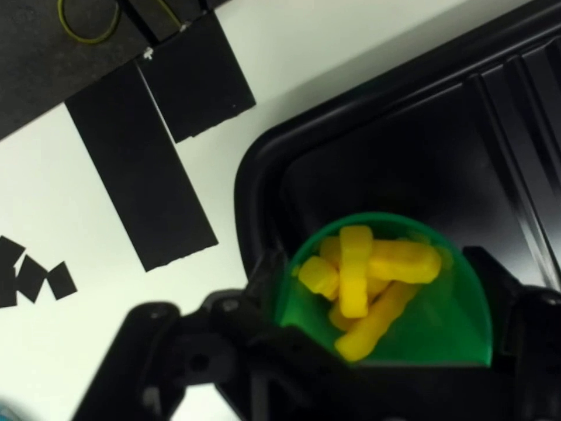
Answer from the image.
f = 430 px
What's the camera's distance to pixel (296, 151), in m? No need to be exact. About 0.19 metres.
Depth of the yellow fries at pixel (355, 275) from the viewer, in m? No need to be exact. Its depth is about 0.16 metres.
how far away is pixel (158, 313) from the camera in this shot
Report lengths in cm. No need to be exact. The depth is 11 centimetres.
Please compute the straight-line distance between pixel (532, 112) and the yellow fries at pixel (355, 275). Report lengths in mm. Roughly 108 millimetres in a straight line.
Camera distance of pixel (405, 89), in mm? Roughly 172 millimetres from the viewpoint.
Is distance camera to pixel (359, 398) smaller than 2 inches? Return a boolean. False
